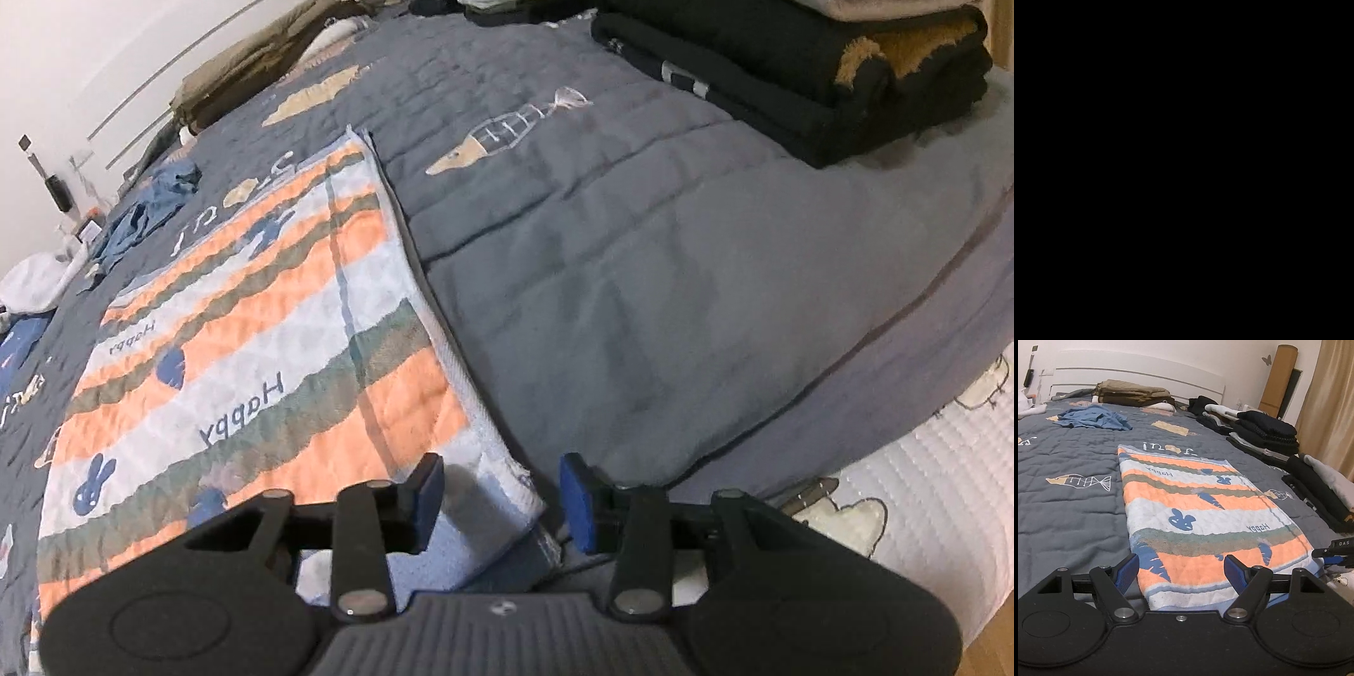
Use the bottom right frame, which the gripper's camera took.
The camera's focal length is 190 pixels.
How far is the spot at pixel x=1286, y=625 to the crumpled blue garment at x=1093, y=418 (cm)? My estimate is 83.9 centimetres.
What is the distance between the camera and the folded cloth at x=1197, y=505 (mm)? It's roughly 347 millimetres from the lens.
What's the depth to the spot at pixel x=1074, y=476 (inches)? About 13.2 inches from the camera.
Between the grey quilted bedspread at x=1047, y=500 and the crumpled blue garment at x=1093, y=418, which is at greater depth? The crumpled blue garment sits farther back.
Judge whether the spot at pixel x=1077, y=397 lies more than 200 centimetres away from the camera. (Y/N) N
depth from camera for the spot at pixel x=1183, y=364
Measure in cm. 149.2 centimetres or so.
